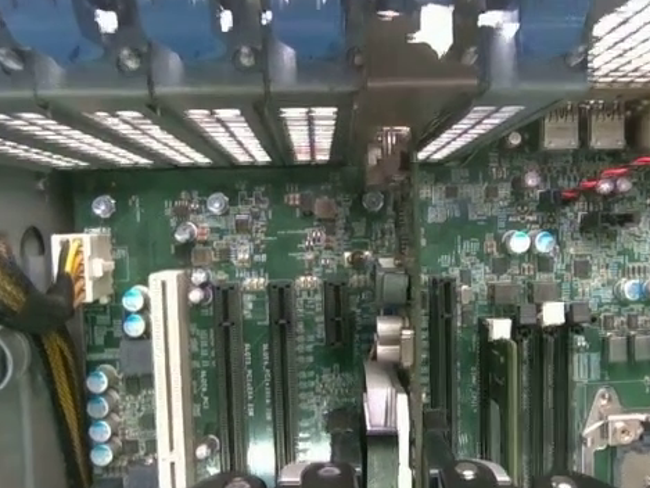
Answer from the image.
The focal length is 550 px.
(1) Is it the green motherboard at (588, 269) or the silvery bracket openings at (309, 132) that's closer to the camera?
Solution: The silvery bracket openings.
(2) From the camera's point of view, is point (320, 402) more than 40 centimetres away?
Solution: No.
(3) Give me the range from the camera to point (295, 394). No need to be exact. Don't use digits.
Solution: Twenty-one centimetres.
(4) Point (205, 4) is less than 20 centimetres from camera, true?
Solution: Yes.
(5) Guess how far point (198, 161) is from the lens. No need to be exact. Don't use digits.
Solution: Nineteen centimetres.
(6) Need depth of point (308, 99) from the camera. No need to be exact. Don't use digits.
Solution: Eleven centimetres.
(7) Are the camera and point (370, 330) separated by more than 11 centimetres?
Solution: Yes.
(8) Compute the depth of point (268, 118) in camera coordinates. No need to be exact. Don't use digits.
Solution: Twelve centimetres.
